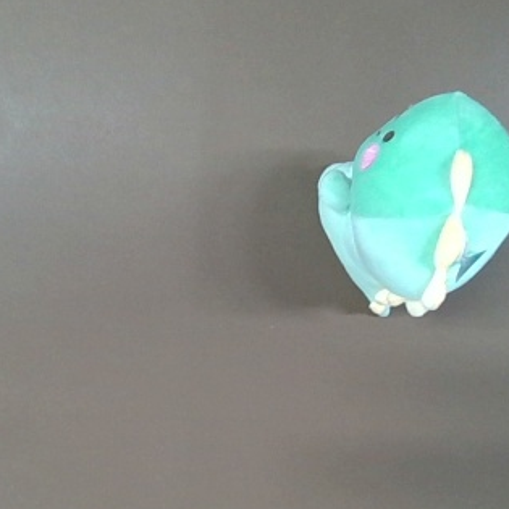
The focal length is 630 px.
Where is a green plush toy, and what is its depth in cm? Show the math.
Location: (422, 209)
Edges: (374, 135), (477, 271)
Apparent size = √((477 - 374)² + (271 - 135)²) = 171 px
Actual size ≈ 10.7 cm
Distance from the camera = focal length × actual size / apparent size = 630 × 10.7 / 171 = 39.4 cm
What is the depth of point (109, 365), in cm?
59.3
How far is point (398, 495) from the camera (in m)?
0.594
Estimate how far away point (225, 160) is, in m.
0.545
